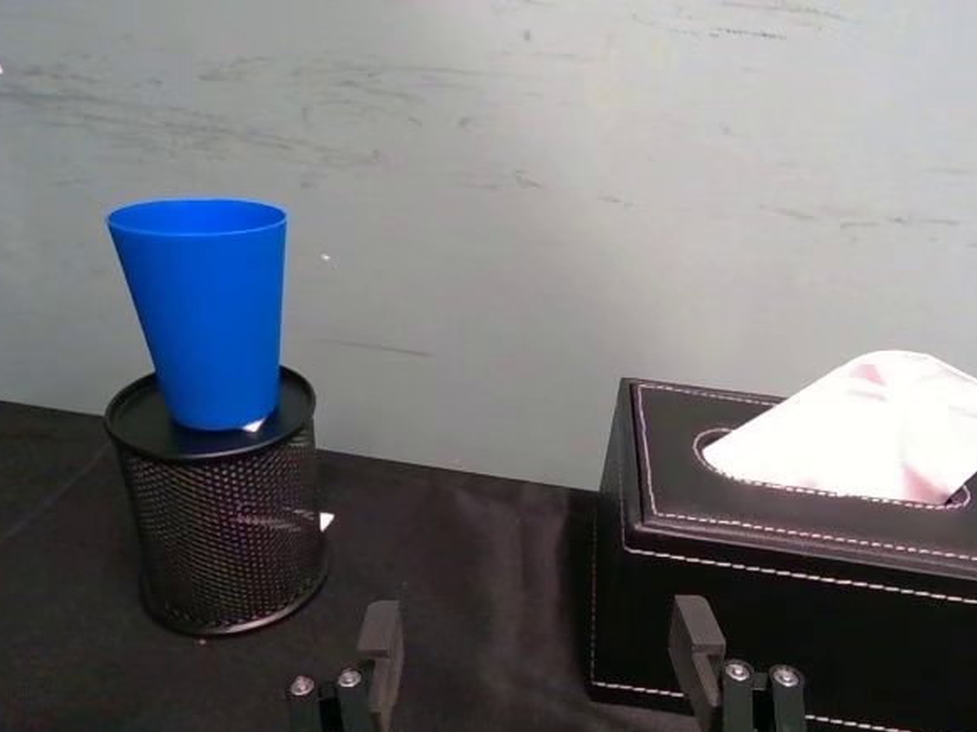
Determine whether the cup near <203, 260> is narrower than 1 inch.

no

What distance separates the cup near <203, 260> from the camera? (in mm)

The camera is 228 millimetres from the cup near <203, 260>.

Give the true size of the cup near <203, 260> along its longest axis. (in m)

0.093 metres.

